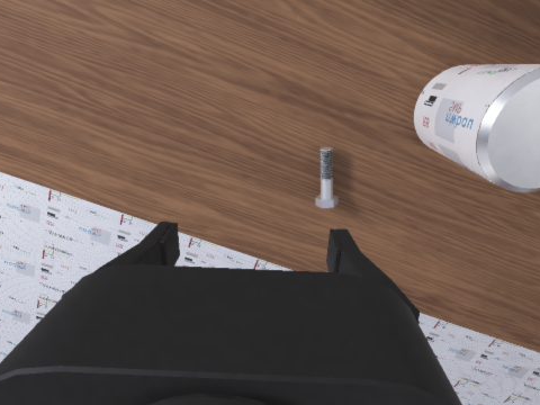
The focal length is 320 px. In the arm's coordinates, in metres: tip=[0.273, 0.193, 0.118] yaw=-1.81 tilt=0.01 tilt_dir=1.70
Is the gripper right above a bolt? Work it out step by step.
Bolt: at (326, 180)
Where the gripper would land: (267, 162)
Offset right in the picture ≈ 0.056 m
Offset up in the picture ≈ -0.011 m
Picture right, in the arm's axes = (cos(yaw), sin(yaw)) = (cos(-1.81), sin(-1.81)) = (-0.237, -0.972)
Picture up, in the arm's axes = (-sin(yaw), cos(yaw)) = (0.972, -0.237)
Move = offset right * picture right + offset up * picture up = 0.056 * (-0.237, -0.972) + (-0.011) * (0.972, -0.237) = (-0.024, -0.052) m
Target = tip + move = (0.273, 0.193) + (-0.024, -0.052) = (0.249, 0.141) m
Length of the move = sqrt((-0.024)^2 + (-0.052)^2) = 0.057 m
Lined up (within 0.02 m)? 0.057 >= 0.02, so no
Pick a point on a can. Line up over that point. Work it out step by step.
Can: at (516, 120)
Where the gripper would land: (267, 162)
Offset right in the picture ≈ 0.144 m
Offset up in the picture ≈ 0.061 m
Picture right, in the arm's axes = (cos(yaw), sin(yaw)) = (cos(-1.81), sin(-1.81)) = (-0.237, -0.972)
Picture up, in the arm's axes = (-sin(yaw), cos(yaw)) = (0.972, -0.237)
Move = offset right * picture right + offset up * picture up = 0.144 * (-0.237, -0.972) + 0.061 * (0.972, -0.237) = (0.025, -0.154) m
Target = tip + move = (0.273, 0.193) + (0.025, -0.154) = (0.298, 0.039) m
Length of the move = sqrt(0.025^2 + (-0.154)^2) = 0.156 m
Lined up already (within 0.02 m)? 0.156 >= 0.02, so no
